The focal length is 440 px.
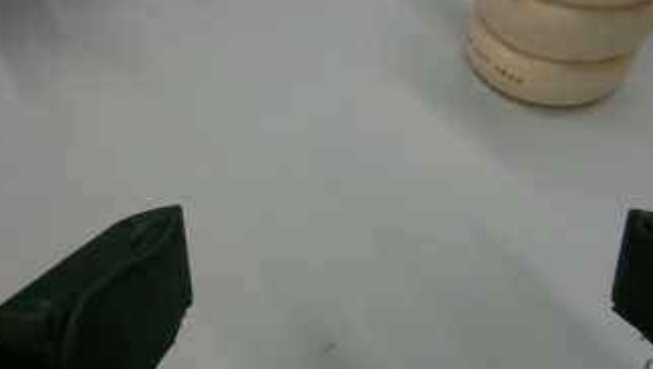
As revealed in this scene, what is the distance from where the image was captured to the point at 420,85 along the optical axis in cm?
27.5

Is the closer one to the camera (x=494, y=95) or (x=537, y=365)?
(x=537, y=365)

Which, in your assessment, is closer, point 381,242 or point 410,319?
point 410,319

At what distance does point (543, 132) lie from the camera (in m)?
0.244

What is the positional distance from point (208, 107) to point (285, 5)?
11.7cm

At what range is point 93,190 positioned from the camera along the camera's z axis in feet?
0.788

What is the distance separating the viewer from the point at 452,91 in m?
0.270

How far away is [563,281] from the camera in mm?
190

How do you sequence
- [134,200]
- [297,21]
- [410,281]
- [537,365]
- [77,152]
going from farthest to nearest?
[297,21] → [77,152] → [134,200] → [410,281] → [537,365]

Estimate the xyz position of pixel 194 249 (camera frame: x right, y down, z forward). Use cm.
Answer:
(-6.3, 3.1, 21.5)

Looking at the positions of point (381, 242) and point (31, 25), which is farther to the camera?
point (31, 25)

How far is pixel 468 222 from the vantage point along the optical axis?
21.2cm

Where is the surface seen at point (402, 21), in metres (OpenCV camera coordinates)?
(0.056, -0.119, 0.319)

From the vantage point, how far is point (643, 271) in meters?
0.076

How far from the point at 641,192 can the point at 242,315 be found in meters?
0.209

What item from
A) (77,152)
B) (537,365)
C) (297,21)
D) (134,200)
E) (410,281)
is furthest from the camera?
(297,21)

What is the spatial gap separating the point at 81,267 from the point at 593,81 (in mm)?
257

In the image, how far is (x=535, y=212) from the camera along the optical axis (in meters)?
0.213

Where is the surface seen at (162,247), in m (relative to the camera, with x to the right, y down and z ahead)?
(-0.028, 0.011, 0.078)

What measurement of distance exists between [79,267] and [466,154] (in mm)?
209

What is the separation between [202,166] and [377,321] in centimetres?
12.8

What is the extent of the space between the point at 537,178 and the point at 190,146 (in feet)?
0.632

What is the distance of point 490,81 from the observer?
260 mm
